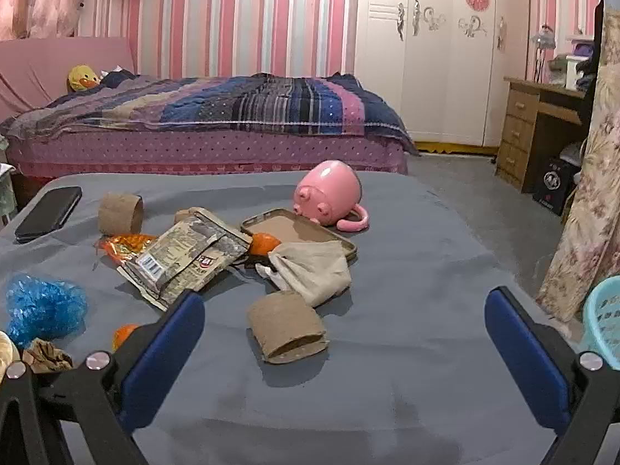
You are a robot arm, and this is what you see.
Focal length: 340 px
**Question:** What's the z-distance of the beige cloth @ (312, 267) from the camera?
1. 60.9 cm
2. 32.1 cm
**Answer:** 2

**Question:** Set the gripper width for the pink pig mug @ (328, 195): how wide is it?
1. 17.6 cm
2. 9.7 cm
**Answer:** 2

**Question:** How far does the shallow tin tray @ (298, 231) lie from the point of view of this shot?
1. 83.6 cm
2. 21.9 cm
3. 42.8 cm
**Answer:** 3

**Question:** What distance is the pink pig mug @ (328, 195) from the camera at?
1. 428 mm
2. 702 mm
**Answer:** 1

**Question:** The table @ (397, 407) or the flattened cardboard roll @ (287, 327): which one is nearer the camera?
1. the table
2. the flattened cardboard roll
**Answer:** 1

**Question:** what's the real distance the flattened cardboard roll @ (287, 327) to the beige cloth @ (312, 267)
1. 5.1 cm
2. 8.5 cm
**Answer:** 2

